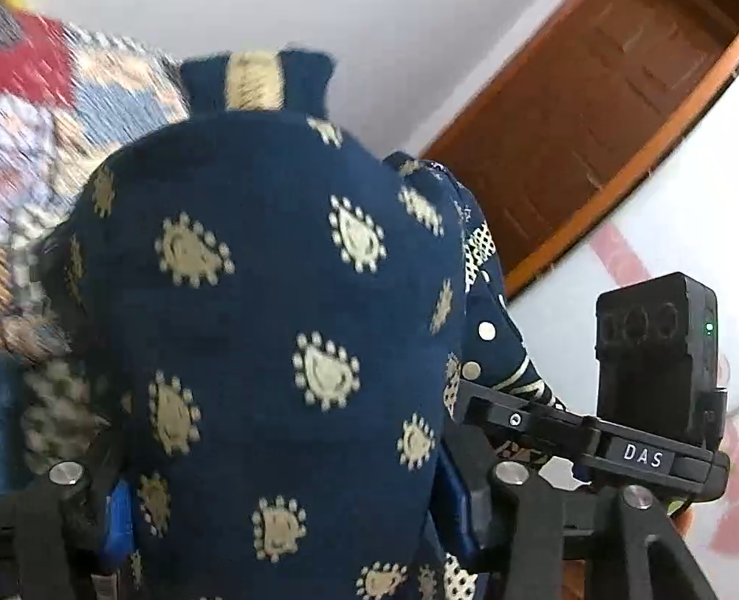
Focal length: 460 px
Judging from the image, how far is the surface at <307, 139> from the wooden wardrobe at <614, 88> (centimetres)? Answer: 212.0cm
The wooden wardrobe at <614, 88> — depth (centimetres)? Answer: 163.7cm
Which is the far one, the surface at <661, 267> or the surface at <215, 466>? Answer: The surface at <661, 267>
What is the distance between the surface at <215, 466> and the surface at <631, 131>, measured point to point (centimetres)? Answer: 207.1cm
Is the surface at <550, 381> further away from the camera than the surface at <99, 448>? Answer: Yes
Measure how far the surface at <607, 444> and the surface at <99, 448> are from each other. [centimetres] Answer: 16.6cm
